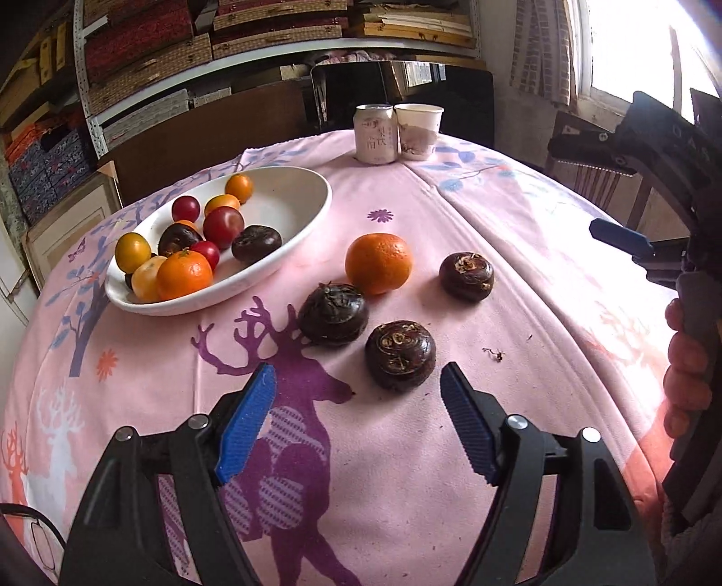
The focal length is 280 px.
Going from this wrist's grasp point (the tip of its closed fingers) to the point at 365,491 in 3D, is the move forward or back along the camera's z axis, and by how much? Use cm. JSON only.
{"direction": "back", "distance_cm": 2.1}

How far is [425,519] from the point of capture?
9.6cm

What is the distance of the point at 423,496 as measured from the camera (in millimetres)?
105

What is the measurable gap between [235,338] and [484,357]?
0.540ft

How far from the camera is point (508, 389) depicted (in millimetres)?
138

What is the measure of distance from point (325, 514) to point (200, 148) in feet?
3.820

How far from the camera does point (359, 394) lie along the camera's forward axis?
14.7 centimetres

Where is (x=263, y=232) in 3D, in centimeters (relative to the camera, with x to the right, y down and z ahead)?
(-7.6, -5.2, 21.2)

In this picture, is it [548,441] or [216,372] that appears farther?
[216,372]

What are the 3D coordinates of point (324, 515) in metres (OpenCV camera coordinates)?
(-0.016, 0.104, 0.101)

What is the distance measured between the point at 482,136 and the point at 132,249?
1.580 meters

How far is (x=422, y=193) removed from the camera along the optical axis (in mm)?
303

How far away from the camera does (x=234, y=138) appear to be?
0.877m

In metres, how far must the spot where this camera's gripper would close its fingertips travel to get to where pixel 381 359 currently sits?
0.016

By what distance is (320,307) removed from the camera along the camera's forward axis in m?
0.159

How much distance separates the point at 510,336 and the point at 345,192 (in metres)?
0.247

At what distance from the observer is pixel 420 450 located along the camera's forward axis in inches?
4.81

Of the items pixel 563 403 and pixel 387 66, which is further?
pixel 387 66

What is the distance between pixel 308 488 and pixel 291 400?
0.168ft

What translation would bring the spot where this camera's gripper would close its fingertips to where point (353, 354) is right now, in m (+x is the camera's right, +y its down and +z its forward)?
(-0.003, 0.000, 0.034)

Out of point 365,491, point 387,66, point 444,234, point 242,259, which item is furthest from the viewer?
point 387,66

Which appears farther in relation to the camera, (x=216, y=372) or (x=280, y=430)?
(x=216, y=372)

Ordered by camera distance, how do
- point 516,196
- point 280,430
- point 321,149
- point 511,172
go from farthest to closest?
point 321,149 > point 511,172 > point 516,196 > point 280,430

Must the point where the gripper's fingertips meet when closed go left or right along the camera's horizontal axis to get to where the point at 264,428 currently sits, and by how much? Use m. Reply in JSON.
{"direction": "left", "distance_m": 0.051}

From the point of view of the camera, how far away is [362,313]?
6.50 inches

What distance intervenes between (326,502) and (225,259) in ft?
0.698

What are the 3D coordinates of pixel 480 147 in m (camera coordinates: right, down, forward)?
(0.217, -0.263, 0.405)
